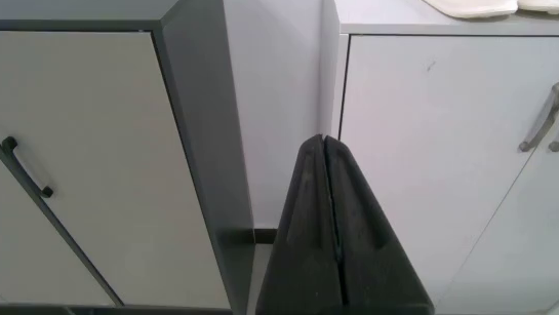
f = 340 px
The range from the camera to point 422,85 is 12.5 in.
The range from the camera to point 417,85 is 12.5 in.
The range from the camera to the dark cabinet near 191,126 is 15.3 in.
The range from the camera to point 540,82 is 12.1 in.
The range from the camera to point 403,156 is 14.8 in.
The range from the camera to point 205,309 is 26.6 in.
